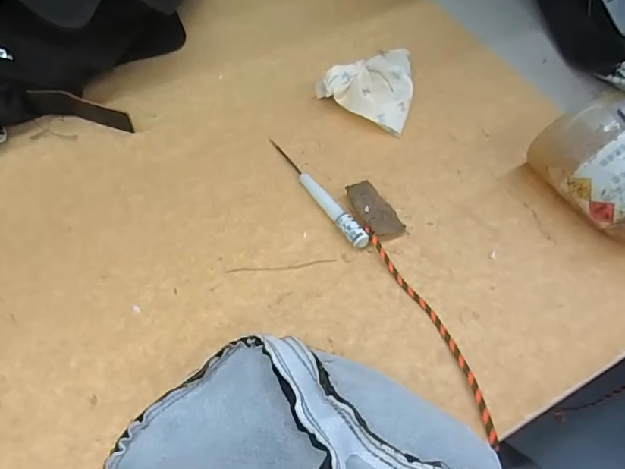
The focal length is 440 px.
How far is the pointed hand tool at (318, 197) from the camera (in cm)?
35.3
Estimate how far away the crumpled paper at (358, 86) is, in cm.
40.5
